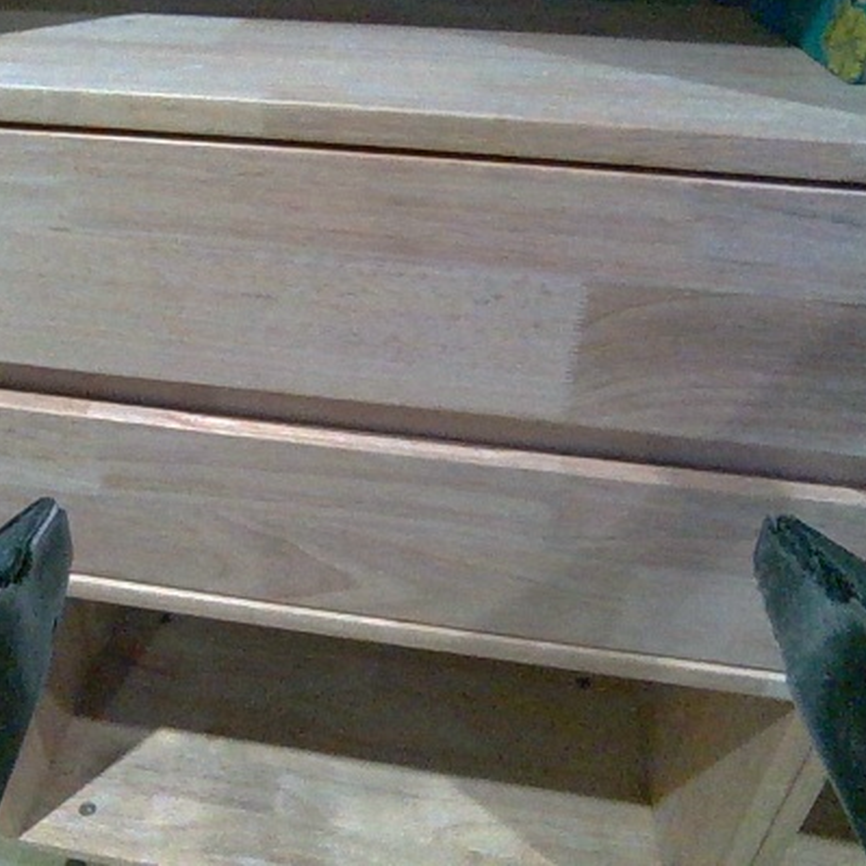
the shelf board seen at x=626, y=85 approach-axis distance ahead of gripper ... 33 cm
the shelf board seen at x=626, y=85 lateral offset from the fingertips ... Right 13 cm
